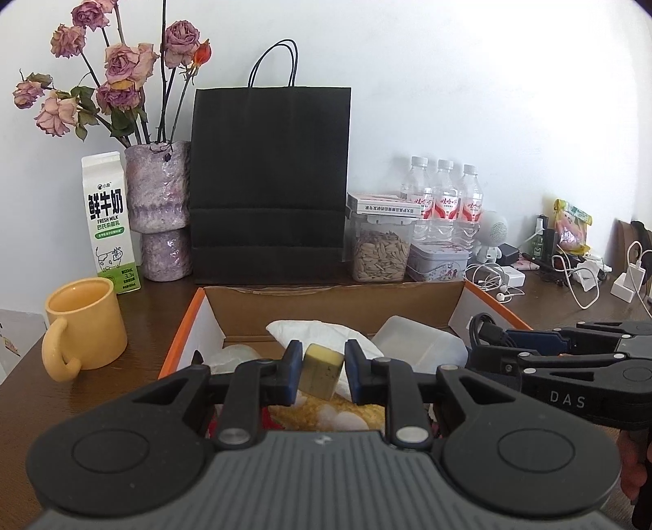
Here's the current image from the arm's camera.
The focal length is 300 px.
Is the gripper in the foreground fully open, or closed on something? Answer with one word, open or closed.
Closed
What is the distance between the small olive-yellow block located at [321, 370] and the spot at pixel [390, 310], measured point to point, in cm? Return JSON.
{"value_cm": 23.9}
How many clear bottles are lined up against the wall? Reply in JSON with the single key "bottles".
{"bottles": 3}
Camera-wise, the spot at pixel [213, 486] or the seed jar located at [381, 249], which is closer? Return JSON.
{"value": "spot at pixel [213, 486]"}
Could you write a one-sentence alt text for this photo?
A black gripper holds a small yellowish block above an open box on a dark table, with a mug, a milk carton, flowers and a black paper bag behind it.
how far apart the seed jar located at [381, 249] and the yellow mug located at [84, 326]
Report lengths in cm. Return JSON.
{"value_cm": 44.5}
